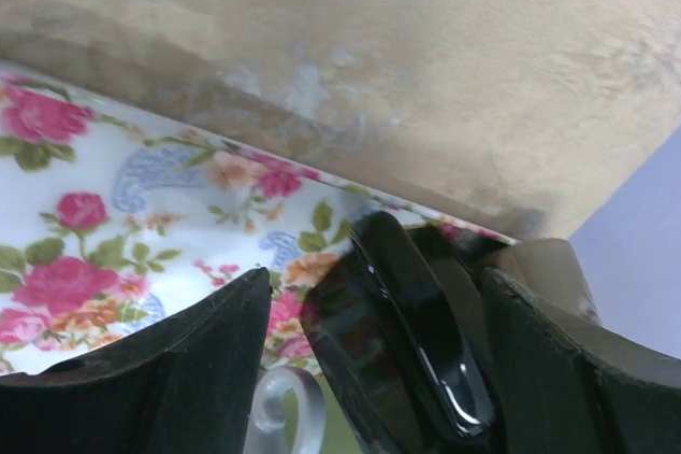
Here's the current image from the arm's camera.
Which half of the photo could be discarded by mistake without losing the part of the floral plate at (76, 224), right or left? Right
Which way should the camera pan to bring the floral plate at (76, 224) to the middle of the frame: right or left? Left
